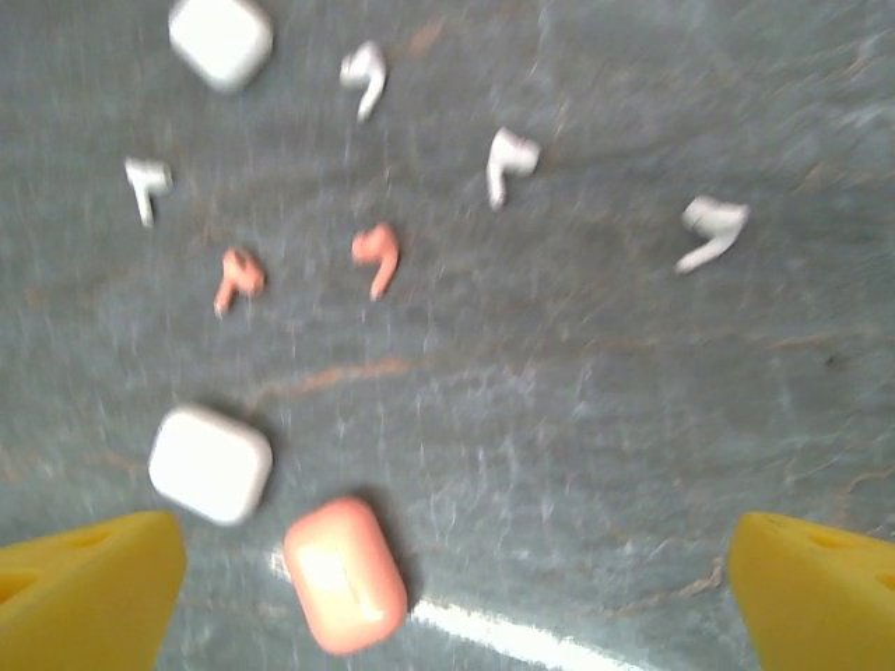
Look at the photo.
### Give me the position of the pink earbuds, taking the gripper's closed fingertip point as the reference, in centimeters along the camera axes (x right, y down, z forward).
(-3.7, -7.1, 16.3)

